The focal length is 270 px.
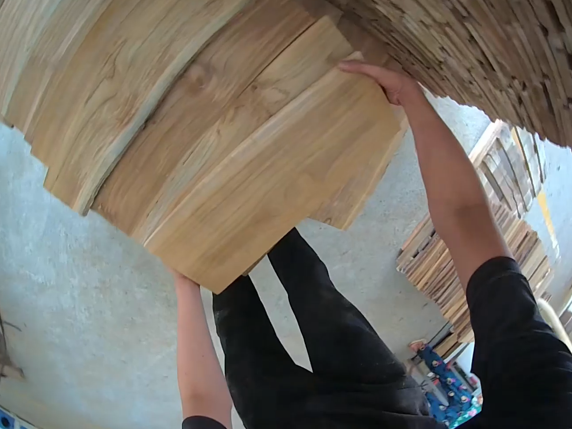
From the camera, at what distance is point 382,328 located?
171.6 cm

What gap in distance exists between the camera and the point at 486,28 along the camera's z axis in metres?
0.227

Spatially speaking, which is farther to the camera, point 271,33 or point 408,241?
point 408,241

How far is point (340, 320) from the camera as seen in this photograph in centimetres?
48.9

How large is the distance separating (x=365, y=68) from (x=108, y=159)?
443 millimetres

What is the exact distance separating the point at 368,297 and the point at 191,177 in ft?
4.184

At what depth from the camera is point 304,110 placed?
15.92 inches

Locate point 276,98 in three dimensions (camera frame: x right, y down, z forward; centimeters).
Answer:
(-1.7, -17.9, 39.3)

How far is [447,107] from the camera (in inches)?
38.47

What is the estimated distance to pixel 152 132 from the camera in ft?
1.254

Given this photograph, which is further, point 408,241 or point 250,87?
point 408,241

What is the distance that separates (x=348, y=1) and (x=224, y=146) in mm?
392

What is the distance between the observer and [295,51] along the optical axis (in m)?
0.369

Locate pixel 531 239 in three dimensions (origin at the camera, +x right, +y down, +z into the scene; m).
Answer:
(0.879, 0.102, 0.678)

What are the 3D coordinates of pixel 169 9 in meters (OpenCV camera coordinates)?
(-0.179, -0.295, 0.285)

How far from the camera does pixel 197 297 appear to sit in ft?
1.595

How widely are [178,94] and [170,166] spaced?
0.117 meters

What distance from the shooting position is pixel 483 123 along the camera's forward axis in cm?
103.8

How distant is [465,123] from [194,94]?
121.4 centimetres

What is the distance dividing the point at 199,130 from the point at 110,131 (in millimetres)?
151
